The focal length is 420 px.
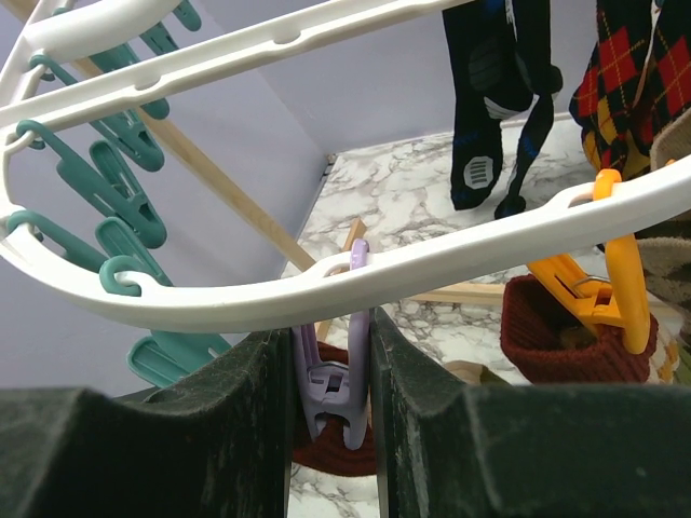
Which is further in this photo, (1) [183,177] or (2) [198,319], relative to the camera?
(1) [183,177]

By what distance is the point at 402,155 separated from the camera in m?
0.810

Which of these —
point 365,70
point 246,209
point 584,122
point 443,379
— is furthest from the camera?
point 365,70

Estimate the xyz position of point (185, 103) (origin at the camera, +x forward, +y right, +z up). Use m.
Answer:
(0.693, -0.270, 0.262)

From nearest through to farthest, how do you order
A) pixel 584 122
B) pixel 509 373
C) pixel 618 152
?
pixel 618 152 < pixel 584 122 < pixel 509 373

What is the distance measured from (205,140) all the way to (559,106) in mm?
583

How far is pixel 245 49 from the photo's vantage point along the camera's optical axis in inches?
6.92

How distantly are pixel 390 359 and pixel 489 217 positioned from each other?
576mm

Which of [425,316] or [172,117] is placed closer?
[425,316]

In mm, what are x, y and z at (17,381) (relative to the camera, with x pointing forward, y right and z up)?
(526, -417, -150)

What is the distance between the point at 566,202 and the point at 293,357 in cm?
8.2

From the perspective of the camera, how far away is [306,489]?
0.547 m

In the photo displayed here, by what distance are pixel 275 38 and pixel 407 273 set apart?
5.34 inches

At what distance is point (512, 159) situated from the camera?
0.665 m

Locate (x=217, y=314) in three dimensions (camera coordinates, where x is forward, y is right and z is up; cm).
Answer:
(9.6, -3.0, -1.2)

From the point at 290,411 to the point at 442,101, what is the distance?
723 mm

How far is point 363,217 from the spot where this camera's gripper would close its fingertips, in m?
0.633

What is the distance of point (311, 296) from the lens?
0.307ft

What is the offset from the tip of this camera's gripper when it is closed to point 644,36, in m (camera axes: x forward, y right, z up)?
(0.109, 0.188, 0.159)

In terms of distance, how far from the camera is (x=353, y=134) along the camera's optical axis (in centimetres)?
88.3

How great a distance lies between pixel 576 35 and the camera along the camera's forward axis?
56.5 centimetres

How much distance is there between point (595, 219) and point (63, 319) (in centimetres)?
64.8

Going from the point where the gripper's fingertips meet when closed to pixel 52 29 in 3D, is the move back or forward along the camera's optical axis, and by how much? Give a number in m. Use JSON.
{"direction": "forward", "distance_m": 0.068}

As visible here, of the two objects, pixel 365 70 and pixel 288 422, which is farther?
pixel 365 70

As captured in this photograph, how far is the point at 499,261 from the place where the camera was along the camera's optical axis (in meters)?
0.098

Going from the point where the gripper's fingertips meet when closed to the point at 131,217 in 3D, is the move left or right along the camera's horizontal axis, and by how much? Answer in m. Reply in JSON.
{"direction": "left", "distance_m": 0.092}

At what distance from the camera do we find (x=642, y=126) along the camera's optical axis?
1.029ft
